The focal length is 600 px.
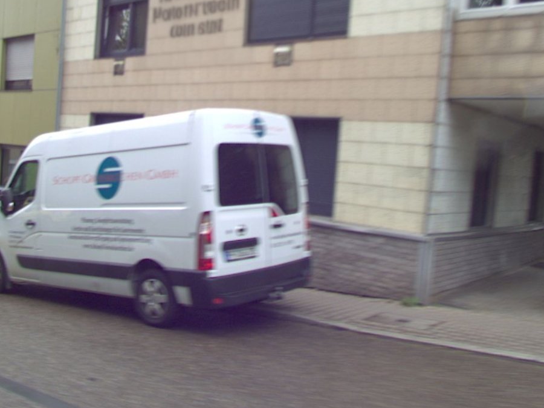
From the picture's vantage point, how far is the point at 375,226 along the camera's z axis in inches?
346

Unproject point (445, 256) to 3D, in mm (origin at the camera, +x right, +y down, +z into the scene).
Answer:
(2384, 704, 8651)

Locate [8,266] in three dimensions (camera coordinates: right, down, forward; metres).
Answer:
(-3.90, 0.91, 8.64)

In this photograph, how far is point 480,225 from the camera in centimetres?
1016

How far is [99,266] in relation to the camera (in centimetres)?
730

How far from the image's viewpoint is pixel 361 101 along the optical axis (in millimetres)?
8891

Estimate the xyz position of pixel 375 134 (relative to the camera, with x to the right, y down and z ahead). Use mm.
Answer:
(1454, -972, 8769)

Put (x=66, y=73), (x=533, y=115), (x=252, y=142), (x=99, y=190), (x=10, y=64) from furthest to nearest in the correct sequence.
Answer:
1. (x=10, y=64)
2. (x=66, y=73)
3. (x=533, y=115)
4. (x=99, y=190)
5. (x=252, y=142)

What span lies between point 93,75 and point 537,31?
893 centimetres

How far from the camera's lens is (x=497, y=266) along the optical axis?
1046 cm

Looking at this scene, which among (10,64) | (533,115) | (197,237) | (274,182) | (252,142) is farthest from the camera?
(10,64)

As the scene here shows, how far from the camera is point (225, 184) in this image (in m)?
6.36

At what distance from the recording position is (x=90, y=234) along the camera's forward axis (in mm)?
7427

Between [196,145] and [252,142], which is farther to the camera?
[252,142]

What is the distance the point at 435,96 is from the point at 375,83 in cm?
92

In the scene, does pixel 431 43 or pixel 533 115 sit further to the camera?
pixel 533 115

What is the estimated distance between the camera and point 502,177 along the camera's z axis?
10.4 m

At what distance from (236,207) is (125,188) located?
1.47 metres

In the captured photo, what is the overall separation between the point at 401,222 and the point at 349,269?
1.04 metres

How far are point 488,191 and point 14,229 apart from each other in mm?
7590

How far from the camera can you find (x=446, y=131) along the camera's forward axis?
8.40 meters

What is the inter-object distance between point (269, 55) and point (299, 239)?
3743 mm
